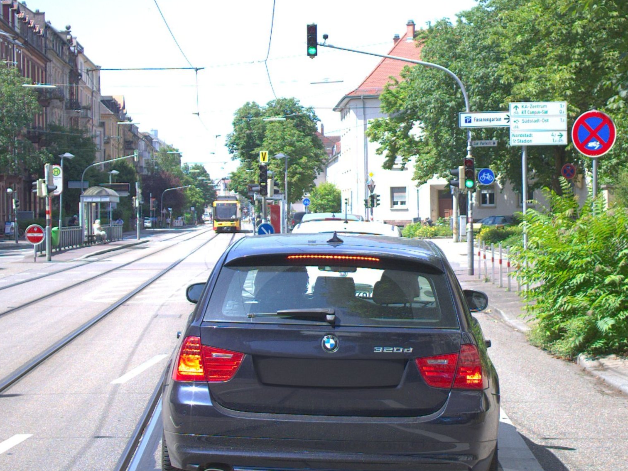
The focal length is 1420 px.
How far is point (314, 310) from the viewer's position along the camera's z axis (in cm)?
864

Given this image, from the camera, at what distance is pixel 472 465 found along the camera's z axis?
672 cm

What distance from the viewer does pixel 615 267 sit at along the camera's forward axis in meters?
16.4

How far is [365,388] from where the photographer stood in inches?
265

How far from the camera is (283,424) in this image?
6.72 m

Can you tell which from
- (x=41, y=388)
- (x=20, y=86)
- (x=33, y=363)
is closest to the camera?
(x=41, y=388)

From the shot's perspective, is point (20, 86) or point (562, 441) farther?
point (20, 86)

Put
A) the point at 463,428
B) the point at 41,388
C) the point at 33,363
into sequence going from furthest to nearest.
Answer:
the point at 33,363 > the point at 41,388 > the point at 463,428

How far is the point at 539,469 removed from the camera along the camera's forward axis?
8.94m

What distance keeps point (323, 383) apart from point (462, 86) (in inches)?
2057

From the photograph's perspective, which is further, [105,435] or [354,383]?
[105,435]

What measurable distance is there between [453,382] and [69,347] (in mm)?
10591

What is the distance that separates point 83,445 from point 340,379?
10.5ft

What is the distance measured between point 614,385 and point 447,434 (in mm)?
7978

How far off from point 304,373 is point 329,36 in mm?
30681

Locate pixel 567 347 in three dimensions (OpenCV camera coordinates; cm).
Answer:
(298, 131, 1669)

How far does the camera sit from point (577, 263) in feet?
56.6

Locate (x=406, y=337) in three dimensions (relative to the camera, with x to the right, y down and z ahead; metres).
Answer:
(0.44, 0.48, 6.74)

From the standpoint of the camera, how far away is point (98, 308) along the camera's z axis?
77.8ft

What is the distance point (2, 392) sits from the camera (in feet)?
41.1

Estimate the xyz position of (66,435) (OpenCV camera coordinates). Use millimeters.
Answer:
(-1714, 1375, 9881)

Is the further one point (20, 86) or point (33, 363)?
point (20, 86)

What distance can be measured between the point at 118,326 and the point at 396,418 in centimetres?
1365
